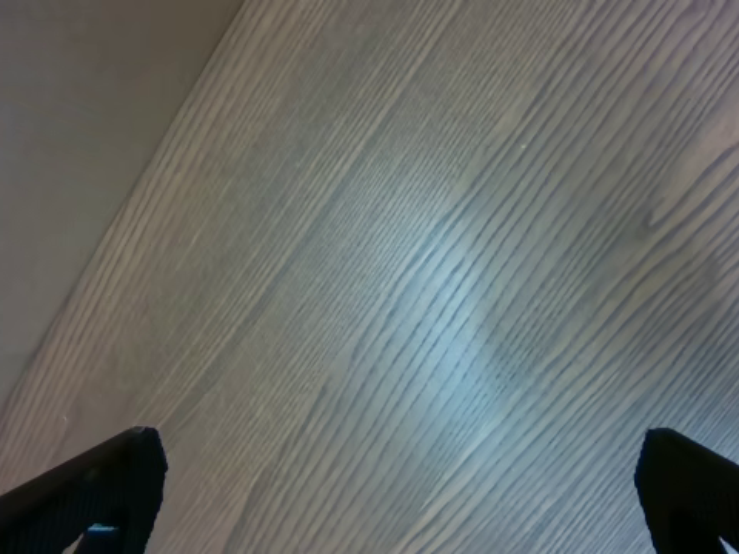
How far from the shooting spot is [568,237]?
13.90 inches

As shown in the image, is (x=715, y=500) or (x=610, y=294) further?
(x=610, y=294)

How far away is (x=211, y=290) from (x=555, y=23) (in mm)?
346

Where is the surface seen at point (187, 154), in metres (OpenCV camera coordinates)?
(-0.160, -0.108, 0.447)

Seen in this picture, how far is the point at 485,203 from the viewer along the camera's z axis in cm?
37.1

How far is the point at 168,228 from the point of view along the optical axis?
45.2 centimetres

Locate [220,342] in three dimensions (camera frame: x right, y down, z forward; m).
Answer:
(-0.127, 0.056, 0.437)

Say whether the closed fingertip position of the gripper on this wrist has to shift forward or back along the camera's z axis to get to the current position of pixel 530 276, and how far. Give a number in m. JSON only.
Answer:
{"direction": "forward", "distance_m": 0.266}

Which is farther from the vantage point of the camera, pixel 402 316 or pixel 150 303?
pixel 150 303

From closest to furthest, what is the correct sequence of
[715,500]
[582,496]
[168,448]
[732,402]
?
[715,500], [732,402], [582,496], [168,448]

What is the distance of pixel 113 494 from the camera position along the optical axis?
82mm

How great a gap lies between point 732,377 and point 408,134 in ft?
0.937

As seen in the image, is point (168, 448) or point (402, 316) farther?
point (168, 448)

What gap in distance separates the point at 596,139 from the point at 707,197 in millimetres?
84

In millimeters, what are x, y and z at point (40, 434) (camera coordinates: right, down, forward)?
(-318, 153, 496)

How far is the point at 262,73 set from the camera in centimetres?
42.5

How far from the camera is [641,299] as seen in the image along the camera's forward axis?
0.339 m

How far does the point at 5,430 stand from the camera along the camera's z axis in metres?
0.510

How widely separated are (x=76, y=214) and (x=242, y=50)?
0.200 meters

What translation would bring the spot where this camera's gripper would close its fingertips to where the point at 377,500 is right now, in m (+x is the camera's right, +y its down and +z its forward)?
(0.003, 0.143, 0.301)

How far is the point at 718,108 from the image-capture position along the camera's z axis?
324mm

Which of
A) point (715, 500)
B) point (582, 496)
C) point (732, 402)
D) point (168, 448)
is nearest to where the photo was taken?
point (715, 500)

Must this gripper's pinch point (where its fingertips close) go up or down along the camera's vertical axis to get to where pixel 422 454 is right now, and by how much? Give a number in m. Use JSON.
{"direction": "down", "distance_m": 0.103}

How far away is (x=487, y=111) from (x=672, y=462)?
330mm

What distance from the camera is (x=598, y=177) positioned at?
34.7 cm

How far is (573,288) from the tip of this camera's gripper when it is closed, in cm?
29.5

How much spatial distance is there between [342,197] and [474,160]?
0.356ft
